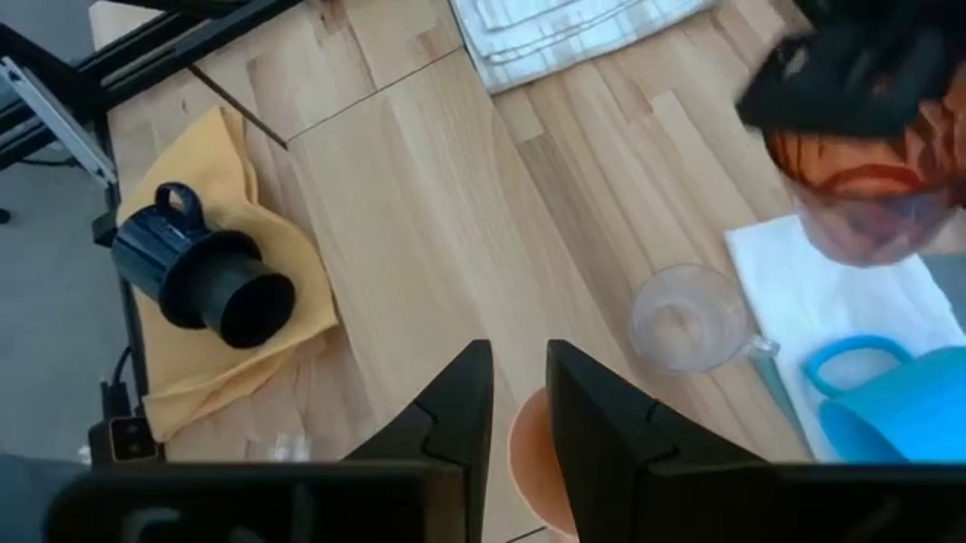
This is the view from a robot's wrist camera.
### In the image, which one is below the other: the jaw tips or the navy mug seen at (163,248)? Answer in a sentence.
In the image, the jaw tips are below the navy mug seen at (163,248).

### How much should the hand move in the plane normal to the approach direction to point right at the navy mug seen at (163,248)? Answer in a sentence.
The sideways and vertical offset from the gripper's axis to the navy mug seen at (163,248) is 28.7 cm to the left and 7.1 cm down.

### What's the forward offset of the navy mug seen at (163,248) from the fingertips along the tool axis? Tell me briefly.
30.7 cm.

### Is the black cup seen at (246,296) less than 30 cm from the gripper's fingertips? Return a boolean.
False

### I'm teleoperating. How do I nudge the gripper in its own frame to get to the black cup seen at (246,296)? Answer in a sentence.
Measured from the fingertips in the gripper's own frame, the black cup seen at (246,296) lies 22.6 cm to the left, 12.0 cm down and 31.5 cm forward.

